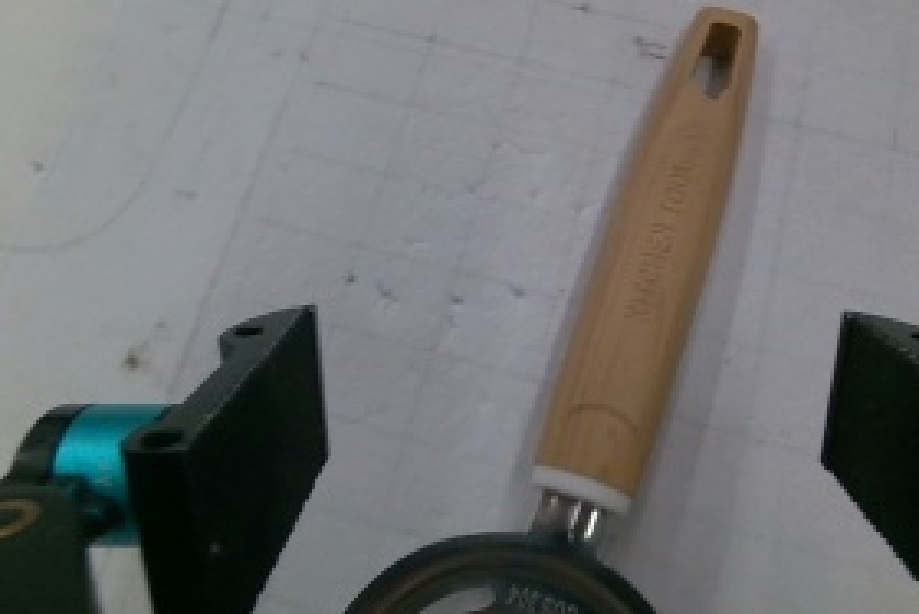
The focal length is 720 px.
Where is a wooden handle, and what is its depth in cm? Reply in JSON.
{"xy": [635, 323], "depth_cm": 14.4}
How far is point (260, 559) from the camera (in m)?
0.08
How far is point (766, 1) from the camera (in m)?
0.19
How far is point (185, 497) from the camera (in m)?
0.07
